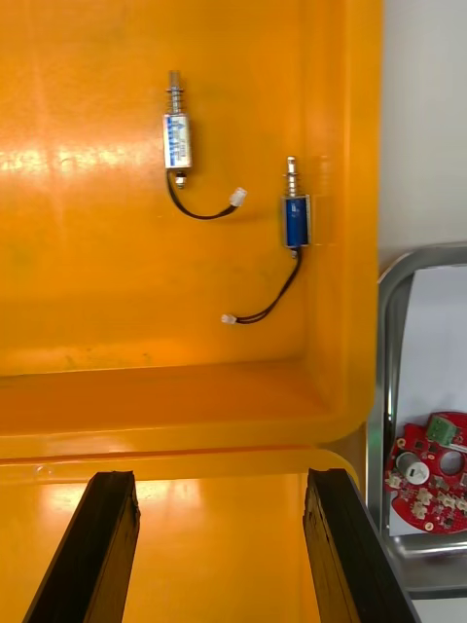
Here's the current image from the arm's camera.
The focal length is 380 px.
Query: depth from camera for the point at (x=410, y=226)
A) 1986 mm
B) 240 mm
C) 485 mm
D) 982 mm
Result: B)
Query: Camera-to-point at (x=245, y=164) range?
A) 228 mm
B) 484 mm
Result: A)
Query: Tell me the distance between the camera and the point at (x=298, y=441).
A) 26 mm
B) 101 mm
C) 51 mm
D) 200 mm
Result: D)
Query: Pick the farther one: the point at (x=229, y=65) or the point at (x=147, y=361).
A) the point at (x=147, y=361)
B) the point at (x=229, y=65)
Result: A)
